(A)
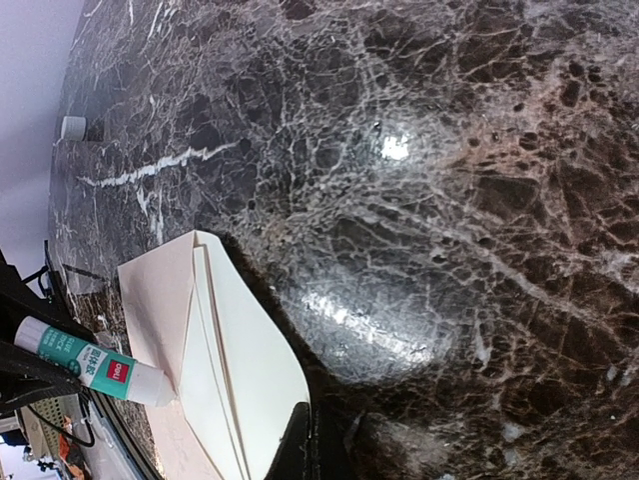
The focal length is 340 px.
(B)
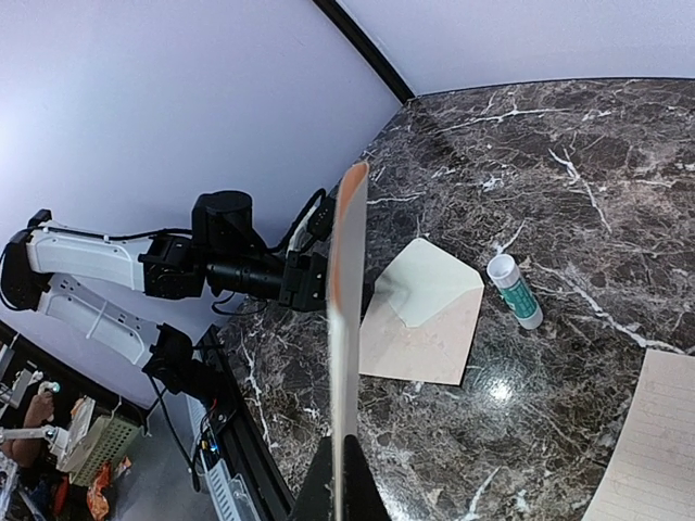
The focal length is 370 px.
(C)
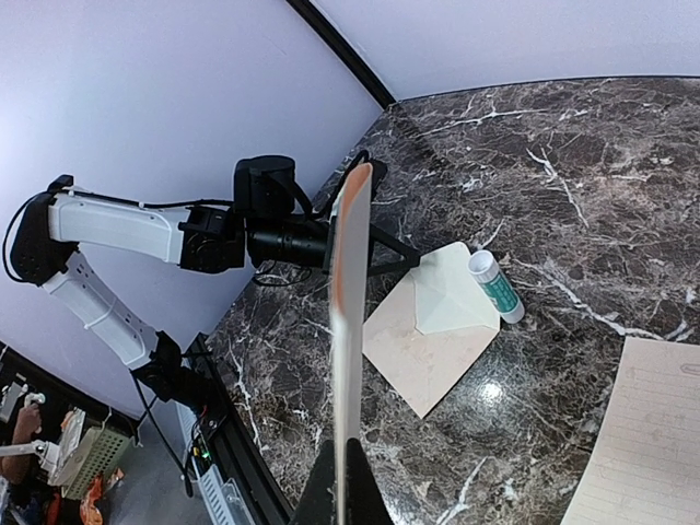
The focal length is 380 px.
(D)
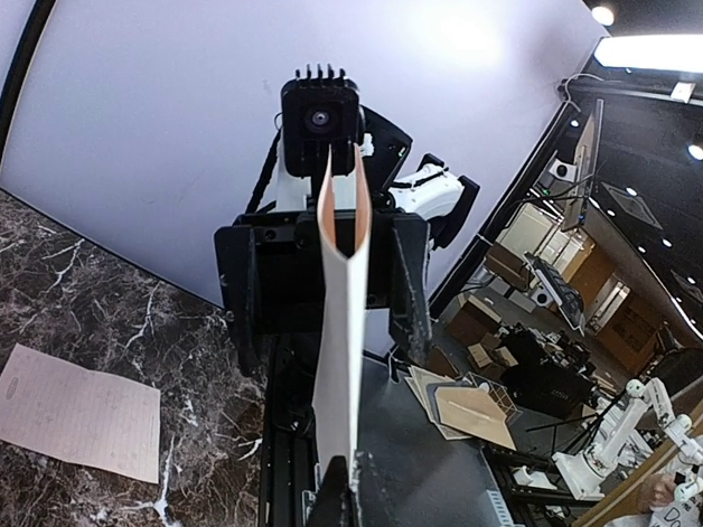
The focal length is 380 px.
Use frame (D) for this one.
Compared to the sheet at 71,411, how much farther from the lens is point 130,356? roughly 12.8 cm
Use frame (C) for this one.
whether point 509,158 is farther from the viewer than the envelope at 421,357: yes
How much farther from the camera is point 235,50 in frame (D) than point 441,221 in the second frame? 8.2 cm
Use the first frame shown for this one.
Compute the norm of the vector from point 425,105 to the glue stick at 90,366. roughly 17.5 cm
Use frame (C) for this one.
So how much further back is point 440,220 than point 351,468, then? roughly 41.1 cm
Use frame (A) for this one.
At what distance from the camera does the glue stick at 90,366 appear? roughly 13.6 cm
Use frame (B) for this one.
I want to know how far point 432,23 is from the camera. roughly 59.9 cm
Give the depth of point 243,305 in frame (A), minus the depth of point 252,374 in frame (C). -45.0 cm
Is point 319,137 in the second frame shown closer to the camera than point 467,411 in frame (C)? no
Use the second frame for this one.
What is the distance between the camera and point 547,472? roughly 22.1 cm
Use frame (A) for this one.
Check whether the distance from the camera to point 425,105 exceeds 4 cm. yes
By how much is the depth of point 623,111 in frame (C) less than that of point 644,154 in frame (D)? 281.2 cm
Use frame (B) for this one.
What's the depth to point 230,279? roughly 44.3 cm
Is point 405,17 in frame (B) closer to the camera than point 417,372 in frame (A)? no
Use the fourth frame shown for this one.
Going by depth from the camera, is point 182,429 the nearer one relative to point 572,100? yes
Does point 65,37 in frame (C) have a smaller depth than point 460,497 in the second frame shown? no
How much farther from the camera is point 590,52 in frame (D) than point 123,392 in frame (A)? 47.7 cm
